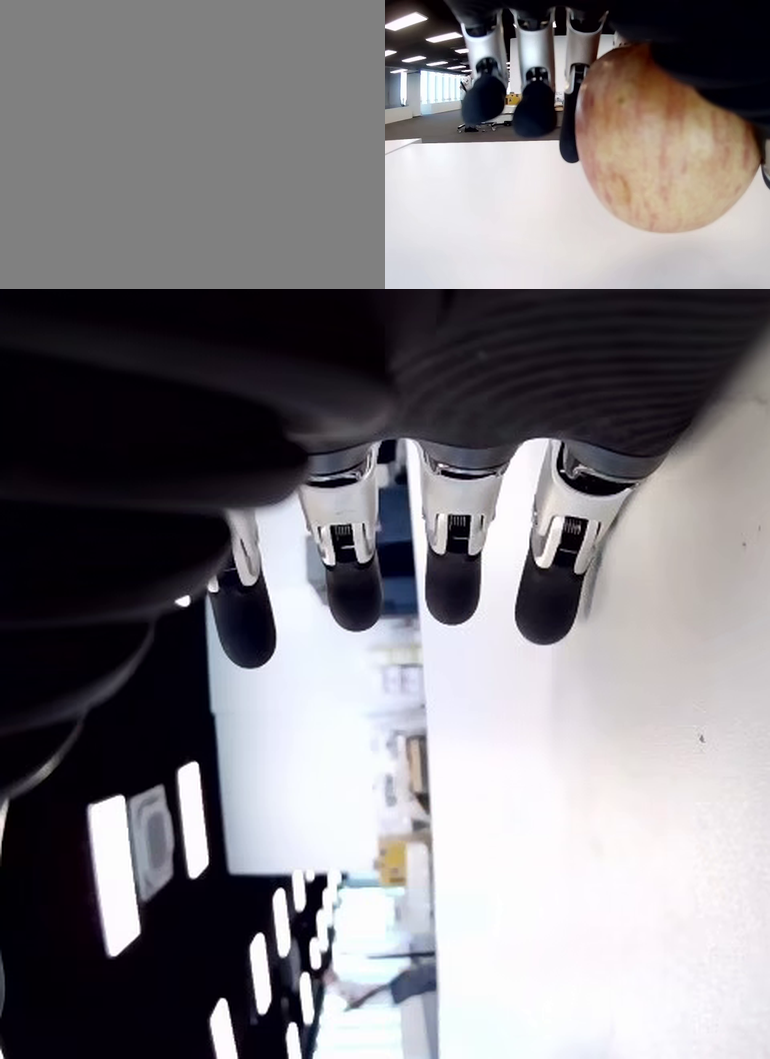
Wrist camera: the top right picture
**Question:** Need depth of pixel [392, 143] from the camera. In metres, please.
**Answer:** 0.543

